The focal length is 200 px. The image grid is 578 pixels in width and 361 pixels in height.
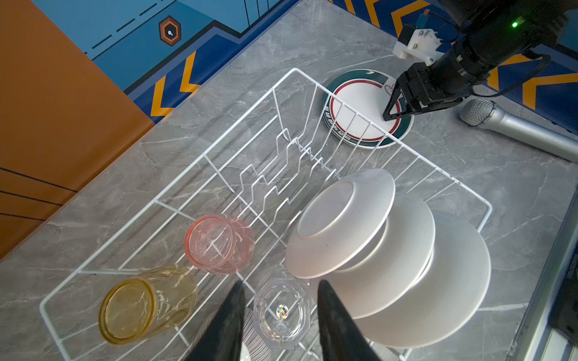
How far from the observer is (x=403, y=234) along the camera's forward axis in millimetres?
213

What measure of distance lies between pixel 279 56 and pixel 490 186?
505 mm

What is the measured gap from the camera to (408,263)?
0.630 ft

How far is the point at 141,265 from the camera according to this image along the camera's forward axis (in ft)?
1.156

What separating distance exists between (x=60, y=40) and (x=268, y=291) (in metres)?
0.422

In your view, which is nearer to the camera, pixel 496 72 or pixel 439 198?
pixel 439 198

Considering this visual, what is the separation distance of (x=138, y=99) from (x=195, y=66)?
13.9 cm

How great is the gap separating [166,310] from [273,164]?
266 millimetres

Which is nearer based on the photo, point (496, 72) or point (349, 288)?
point (349, 288)

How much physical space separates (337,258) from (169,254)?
300 mm

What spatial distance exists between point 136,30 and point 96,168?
274mm

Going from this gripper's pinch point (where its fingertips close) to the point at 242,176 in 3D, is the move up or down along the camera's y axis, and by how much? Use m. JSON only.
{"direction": "up", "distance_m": 0.052}

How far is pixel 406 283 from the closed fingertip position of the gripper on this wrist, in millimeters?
151

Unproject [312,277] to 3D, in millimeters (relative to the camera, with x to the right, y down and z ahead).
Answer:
(33, 101, 219)

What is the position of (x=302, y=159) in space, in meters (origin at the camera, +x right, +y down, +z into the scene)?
(0.040, -0.033, 0.405)

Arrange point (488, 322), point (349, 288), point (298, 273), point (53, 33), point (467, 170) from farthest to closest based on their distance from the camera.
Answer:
point (467, 170), point (488, 322), point (53, 33), point (298, 273), point (349, 288)

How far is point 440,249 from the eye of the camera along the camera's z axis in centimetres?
21.5

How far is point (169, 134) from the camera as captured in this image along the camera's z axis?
1.429 ft

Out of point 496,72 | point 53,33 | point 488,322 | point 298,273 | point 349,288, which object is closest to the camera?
point 349,288

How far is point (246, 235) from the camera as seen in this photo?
31.7 cm

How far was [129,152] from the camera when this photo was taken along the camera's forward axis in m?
0.425

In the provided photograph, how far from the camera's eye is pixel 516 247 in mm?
341

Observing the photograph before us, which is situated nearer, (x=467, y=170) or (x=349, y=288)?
(x=349, y=288)

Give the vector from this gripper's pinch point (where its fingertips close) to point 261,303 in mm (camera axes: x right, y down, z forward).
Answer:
(-22, 80, 130)

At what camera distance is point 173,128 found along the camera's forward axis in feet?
1.442

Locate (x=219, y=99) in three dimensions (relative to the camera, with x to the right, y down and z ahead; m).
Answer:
(-0.142, -0.165, 0.461)

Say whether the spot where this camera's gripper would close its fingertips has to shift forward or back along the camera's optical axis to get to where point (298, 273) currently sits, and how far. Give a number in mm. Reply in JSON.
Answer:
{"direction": "forward", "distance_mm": 147}
